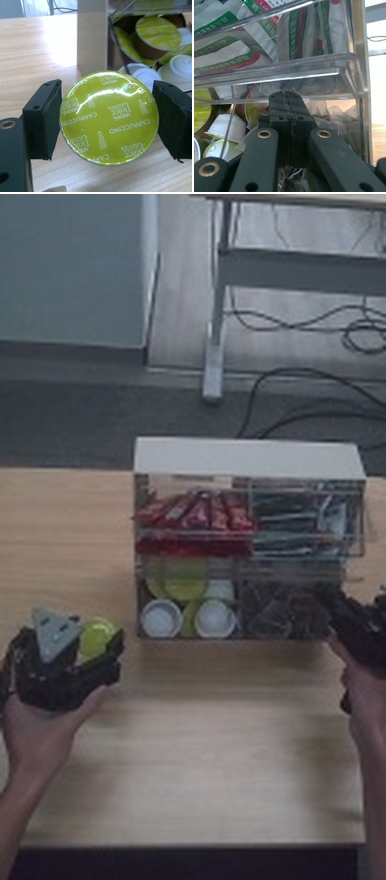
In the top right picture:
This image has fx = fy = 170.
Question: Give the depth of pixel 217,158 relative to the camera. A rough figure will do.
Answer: 6 cm

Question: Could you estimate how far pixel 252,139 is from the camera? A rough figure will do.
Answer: 7 cm

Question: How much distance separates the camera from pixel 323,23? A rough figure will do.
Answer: 10 cm

